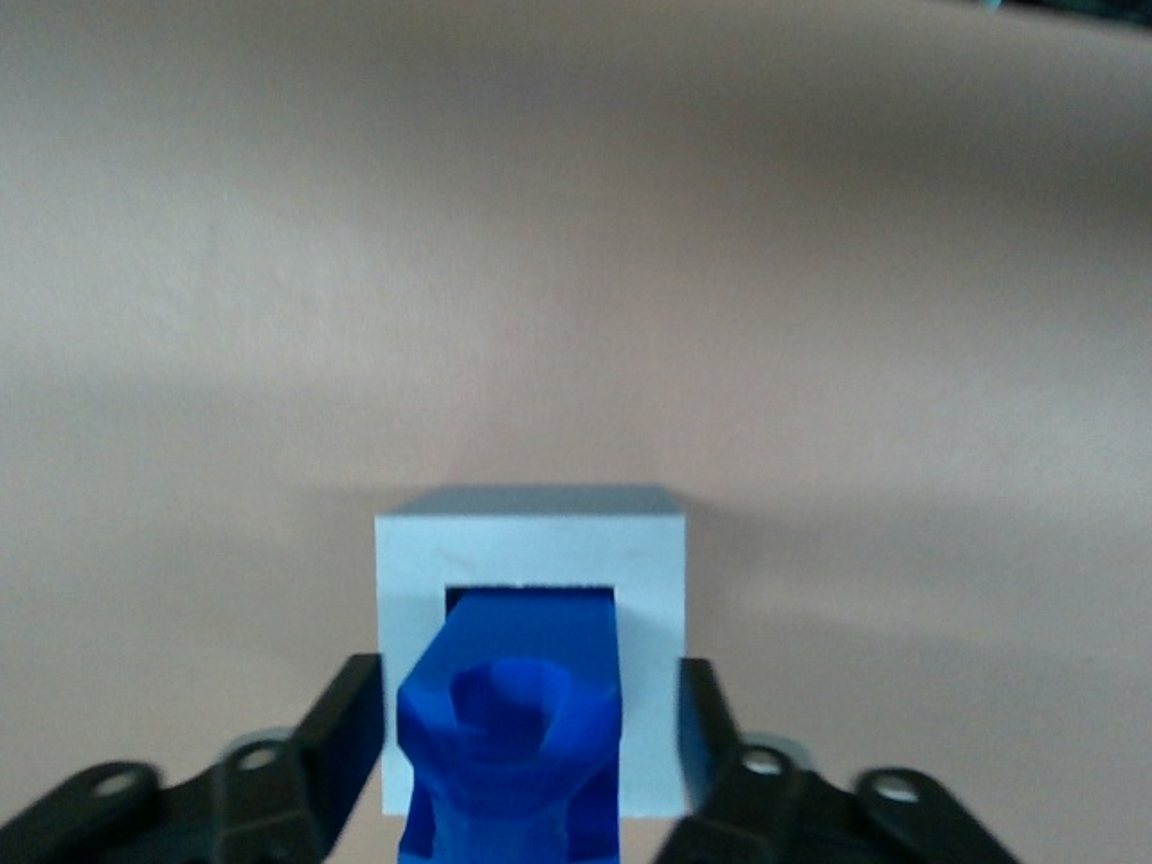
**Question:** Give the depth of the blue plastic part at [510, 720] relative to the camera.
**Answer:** Estimated at 14.0cm.

